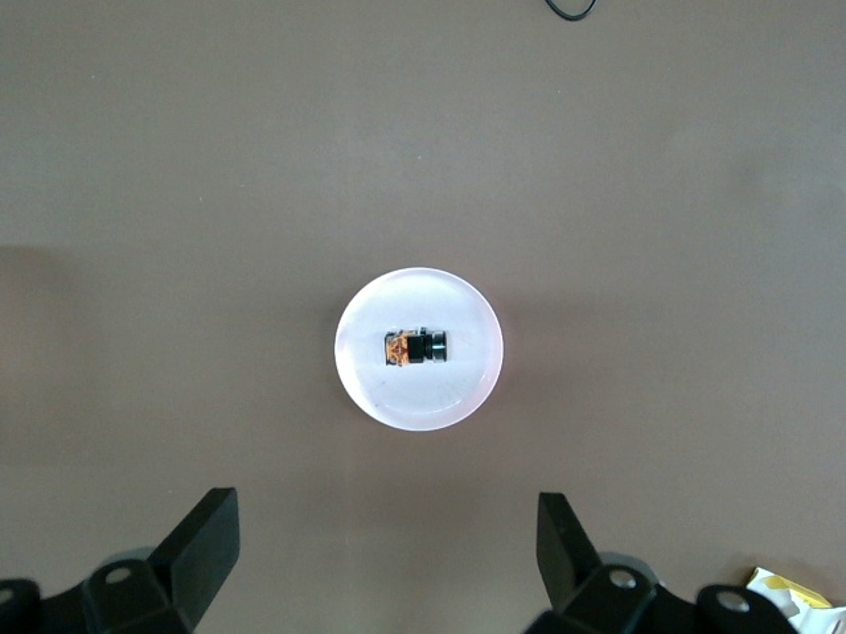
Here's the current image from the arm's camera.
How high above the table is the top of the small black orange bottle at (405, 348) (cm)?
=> around 3.1 cm
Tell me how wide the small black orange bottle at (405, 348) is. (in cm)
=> around 3.6 cm
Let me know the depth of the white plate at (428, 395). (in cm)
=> around 58.9 cm
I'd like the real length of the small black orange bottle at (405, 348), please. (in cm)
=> around 6.6 cm
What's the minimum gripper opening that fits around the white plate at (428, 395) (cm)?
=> around 18.7 cm
